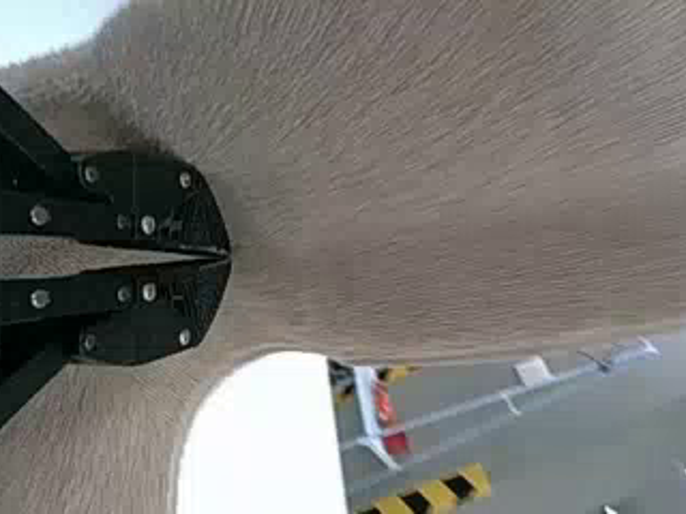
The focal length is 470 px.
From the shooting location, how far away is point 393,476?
1944 mm

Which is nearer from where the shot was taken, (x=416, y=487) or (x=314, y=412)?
(x=314, y=412)

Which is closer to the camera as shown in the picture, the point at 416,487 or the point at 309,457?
the point at 309,457

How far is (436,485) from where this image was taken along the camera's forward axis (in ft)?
6.11

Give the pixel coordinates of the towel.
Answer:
[461, 215]

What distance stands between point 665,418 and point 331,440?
6.100 ft

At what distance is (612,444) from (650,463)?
14.94 inches

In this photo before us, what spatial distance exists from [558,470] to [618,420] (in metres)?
0.33

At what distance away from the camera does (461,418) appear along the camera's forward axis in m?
1.99

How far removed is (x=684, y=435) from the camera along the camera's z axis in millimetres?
1834

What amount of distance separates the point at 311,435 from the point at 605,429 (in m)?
1.74

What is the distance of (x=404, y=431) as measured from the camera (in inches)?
75.42

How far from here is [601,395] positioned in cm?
178.6

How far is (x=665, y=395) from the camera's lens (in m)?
1.68

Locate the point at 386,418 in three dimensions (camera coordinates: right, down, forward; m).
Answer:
(0.188, 0.679, 1.943)

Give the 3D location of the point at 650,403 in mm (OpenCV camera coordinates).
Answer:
(1188, 569, 1685)

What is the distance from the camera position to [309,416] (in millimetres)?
435
